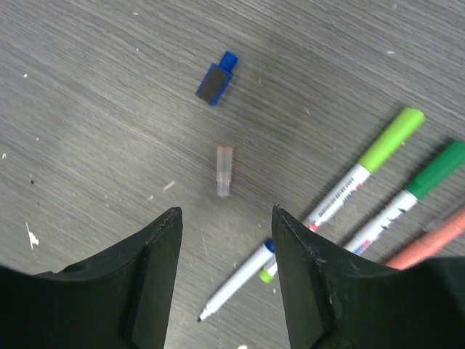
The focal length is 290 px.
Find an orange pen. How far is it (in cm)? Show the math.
Position in the image: (451, 228)
Opposite edges: (424, 235), (437, 252)
Size in pixels = √((437 − 424)² + (252 − 235)²) = 21 px
Real size ≈ 1.3 cm
Distance = focal length × real size ÷ size in pixels = 290 × 1.3 ÷ 21 = 18.0 cm
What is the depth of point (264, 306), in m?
0.21
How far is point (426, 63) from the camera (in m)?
0.16
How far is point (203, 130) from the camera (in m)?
0.19
